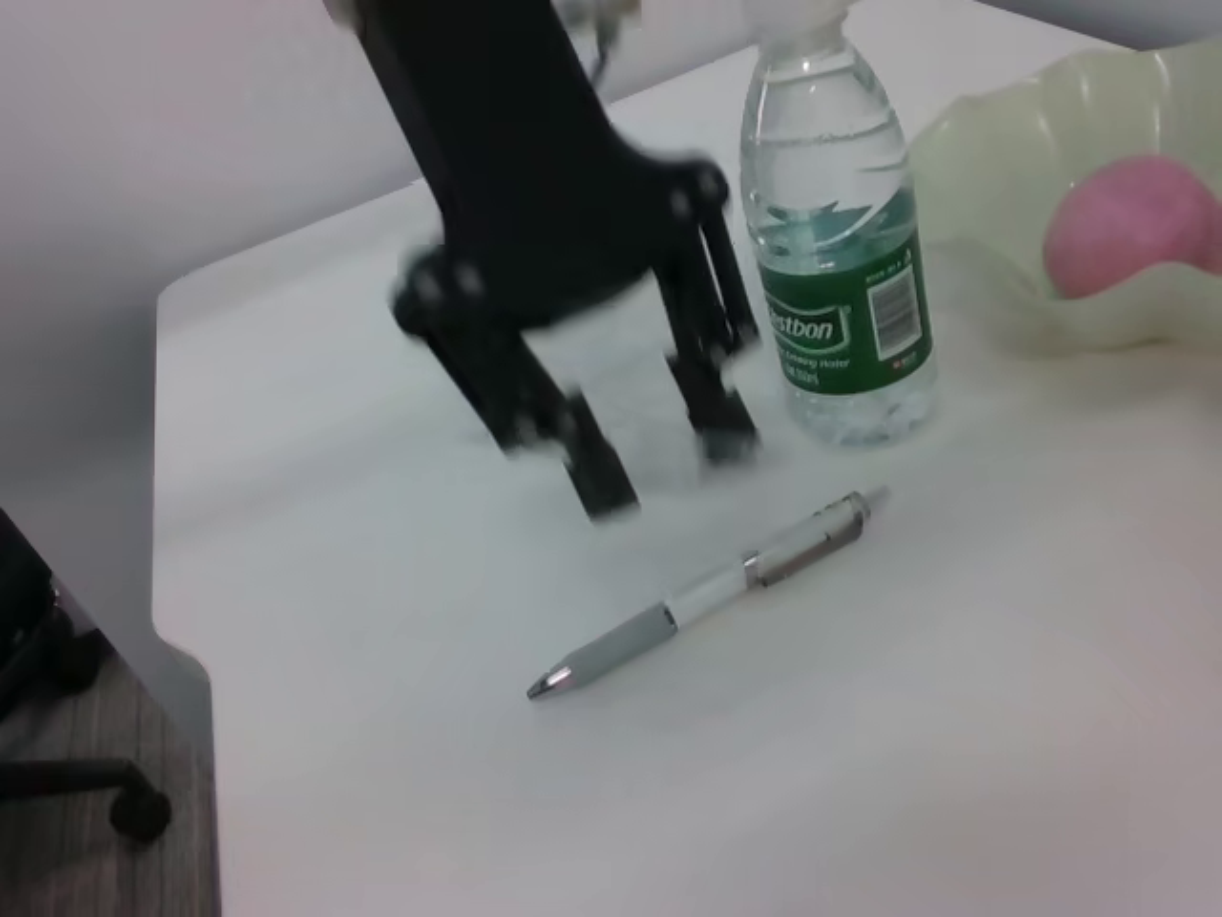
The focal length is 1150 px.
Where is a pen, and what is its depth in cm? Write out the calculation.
Pixel: (707, 597)
Edge pixels: (528, 696), (870, 506)
Size in pixels = √((870 − 528)² + (696 − 506)²) = 391 px
Real size ≈ 13.8 cm
Distance = focal length × real size / size in pixels = 1150 × 13.8 / 391 = 40.6 cm
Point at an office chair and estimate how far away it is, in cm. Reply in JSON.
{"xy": [73, 778], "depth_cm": 148.6}
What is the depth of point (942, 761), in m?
0.331
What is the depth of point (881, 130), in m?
0.386
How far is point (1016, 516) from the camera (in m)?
0.400
